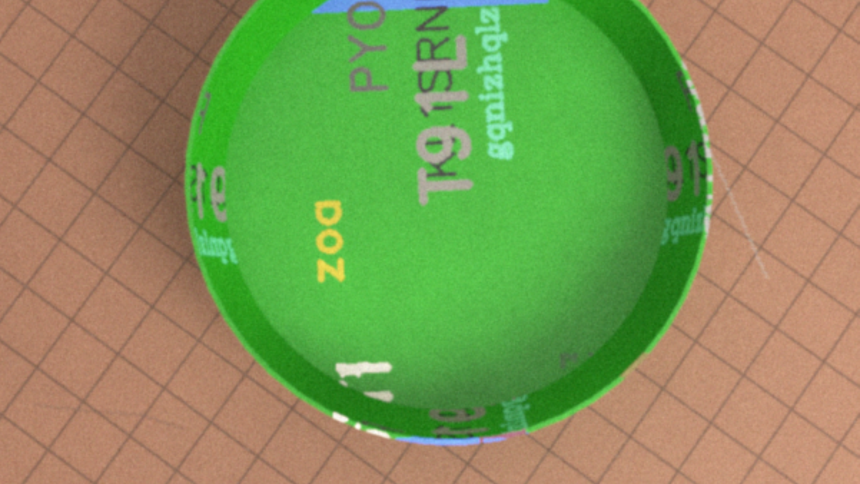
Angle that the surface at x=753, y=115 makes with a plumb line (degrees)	90 deg
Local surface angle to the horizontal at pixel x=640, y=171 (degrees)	0 deg
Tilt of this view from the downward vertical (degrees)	3 deg
